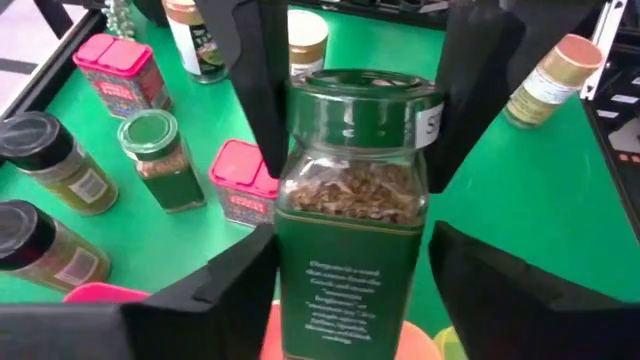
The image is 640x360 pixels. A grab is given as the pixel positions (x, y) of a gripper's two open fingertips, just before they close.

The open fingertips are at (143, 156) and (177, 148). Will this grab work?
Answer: No

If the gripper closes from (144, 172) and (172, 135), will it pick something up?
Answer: No

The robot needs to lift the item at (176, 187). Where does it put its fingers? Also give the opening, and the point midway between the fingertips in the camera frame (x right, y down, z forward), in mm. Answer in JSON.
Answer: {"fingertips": [[118, 162], [200, 143]], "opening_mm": 67, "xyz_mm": [-140, -26, 278]}

